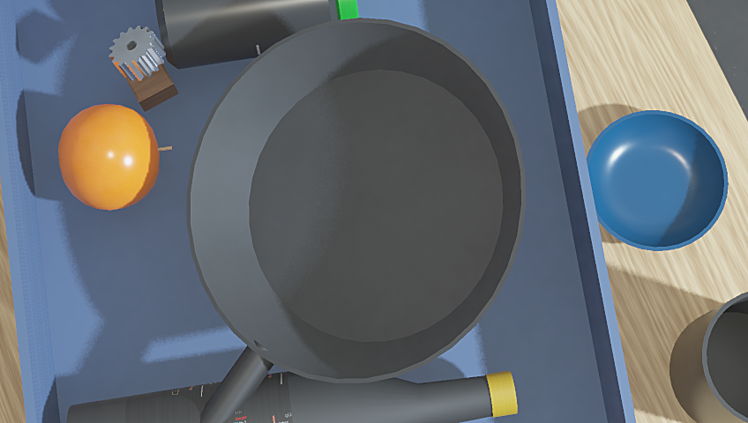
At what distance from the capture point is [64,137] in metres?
0.98

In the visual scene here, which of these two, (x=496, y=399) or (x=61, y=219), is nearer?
(x=496, y=399)

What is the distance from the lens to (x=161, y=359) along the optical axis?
1.01 meters

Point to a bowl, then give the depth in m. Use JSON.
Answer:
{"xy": [657, 180], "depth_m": 1.032}

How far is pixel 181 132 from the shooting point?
104.2cm

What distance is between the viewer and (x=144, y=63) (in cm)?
98.2

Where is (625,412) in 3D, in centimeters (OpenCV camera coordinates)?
(16.7, 13.4, 92.9)

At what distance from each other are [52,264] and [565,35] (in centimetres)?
41.9

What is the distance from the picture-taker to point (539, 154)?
1.04 meters

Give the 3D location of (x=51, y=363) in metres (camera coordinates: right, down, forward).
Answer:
(-0.231, 0.109, 1.002)

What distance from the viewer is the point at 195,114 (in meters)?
1.04

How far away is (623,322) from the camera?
3.332ft

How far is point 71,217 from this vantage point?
40.56 inches

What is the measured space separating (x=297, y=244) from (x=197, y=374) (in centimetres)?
12.6

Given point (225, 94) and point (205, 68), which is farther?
point (205, 68)

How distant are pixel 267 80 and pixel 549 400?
0.30 m

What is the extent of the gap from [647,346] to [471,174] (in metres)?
0.20

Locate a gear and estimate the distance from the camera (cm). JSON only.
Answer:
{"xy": [137, 53], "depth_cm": 97.9}

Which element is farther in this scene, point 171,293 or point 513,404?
point 171,293
